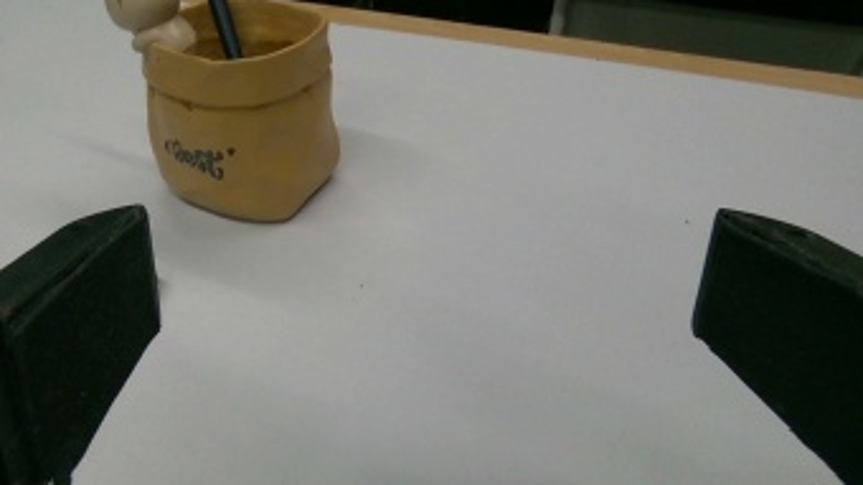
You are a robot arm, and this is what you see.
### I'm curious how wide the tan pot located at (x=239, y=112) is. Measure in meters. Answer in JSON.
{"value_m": 0.074}

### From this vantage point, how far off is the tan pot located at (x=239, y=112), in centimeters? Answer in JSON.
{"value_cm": 20.9}

